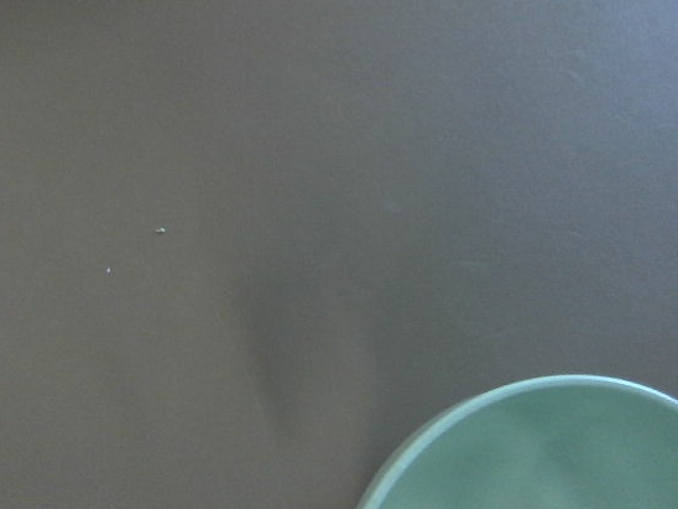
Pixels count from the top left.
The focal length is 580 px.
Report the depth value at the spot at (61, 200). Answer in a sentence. Its depth is about 0.197 m.
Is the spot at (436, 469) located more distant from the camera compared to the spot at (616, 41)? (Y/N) N
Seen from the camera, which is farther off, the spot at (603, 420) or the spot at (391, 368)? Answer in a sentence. The spot at (391, 368) is more distant.
